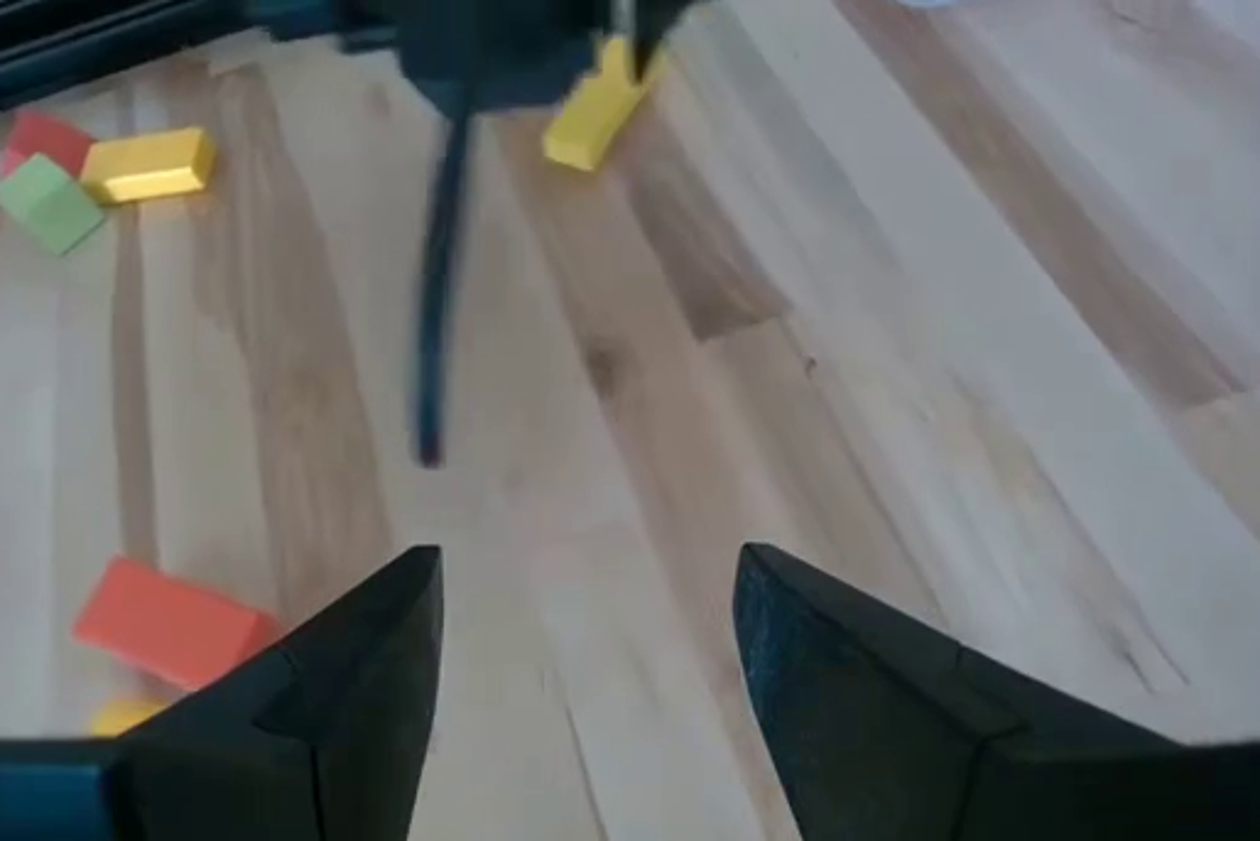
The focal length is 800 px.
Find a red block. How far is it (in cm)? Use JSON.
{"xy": [158, 621], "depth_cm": 25.8}
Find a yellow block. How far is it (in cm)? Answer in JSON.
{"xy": [143, 167], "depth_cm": 38.2}
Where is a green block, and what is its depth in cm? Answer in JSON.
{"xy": [40, 194], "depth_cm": 37.0}
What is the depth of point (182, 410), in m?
0.333
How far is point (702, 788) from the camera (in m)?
0.238
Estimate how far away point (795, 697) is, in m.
0.088
